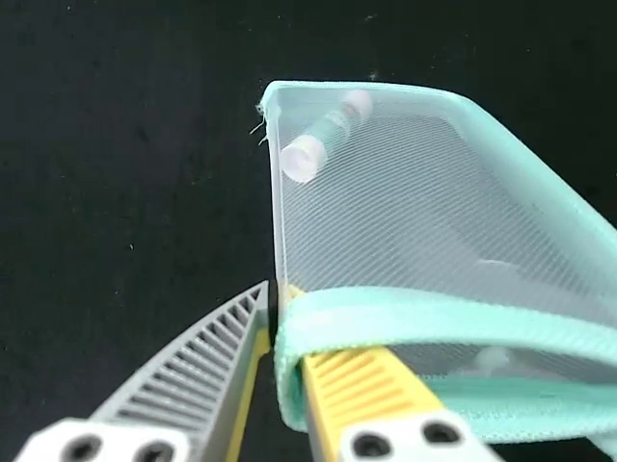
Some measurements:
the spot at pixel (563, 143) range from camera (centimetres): 28
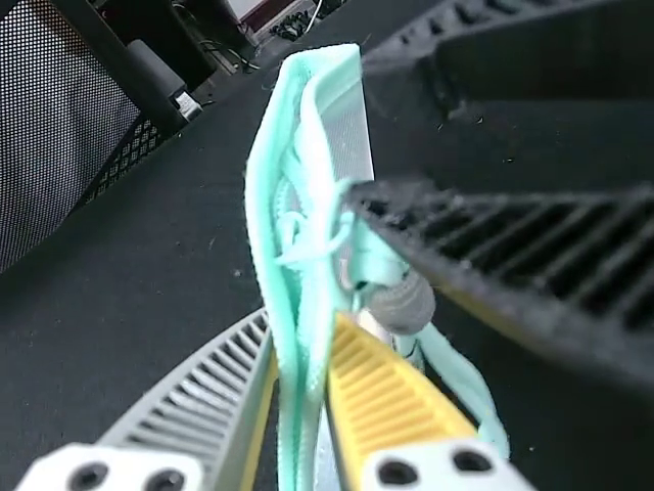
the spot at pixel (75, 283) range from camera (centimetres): 38
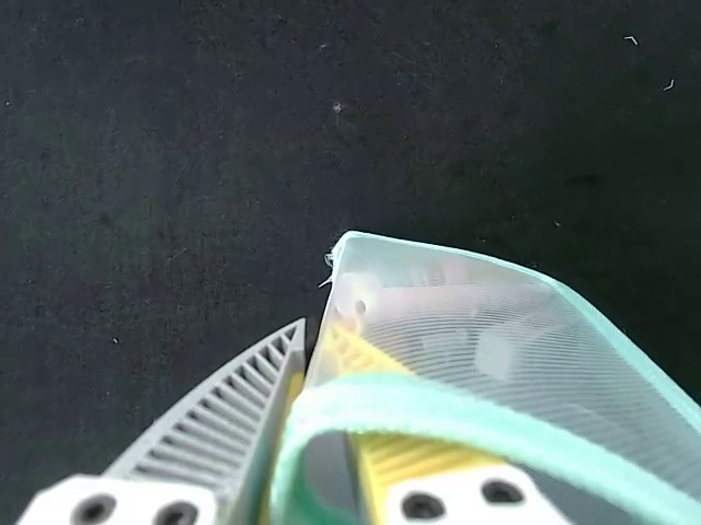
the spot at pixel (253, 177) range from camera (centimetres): 25
